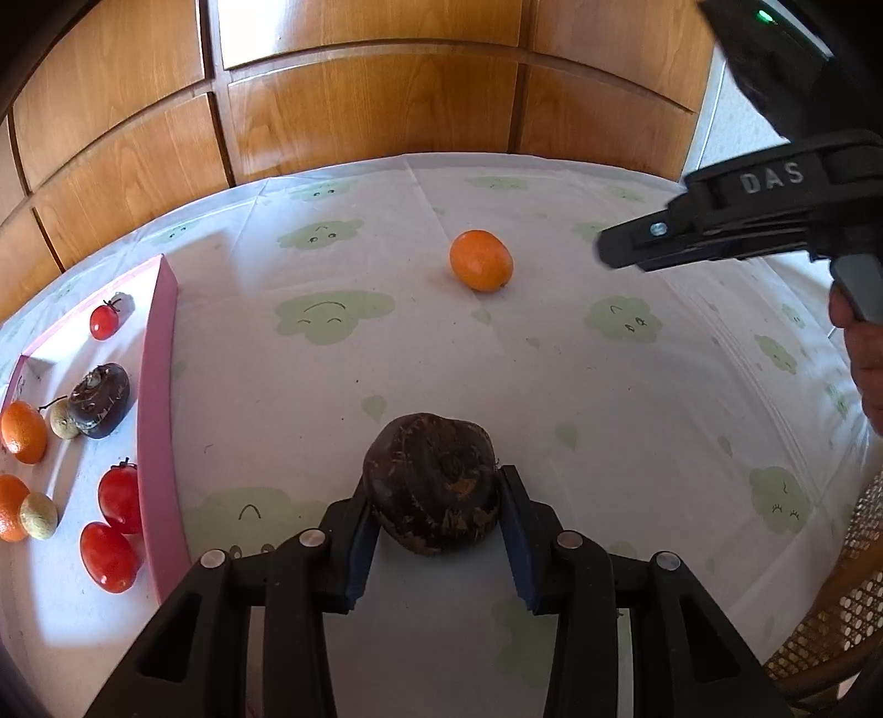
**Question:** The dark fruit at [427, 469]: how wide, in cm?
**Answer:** 4.0 cm

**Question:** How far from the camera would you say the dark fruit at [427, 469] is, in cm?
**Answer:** 9.5 cm

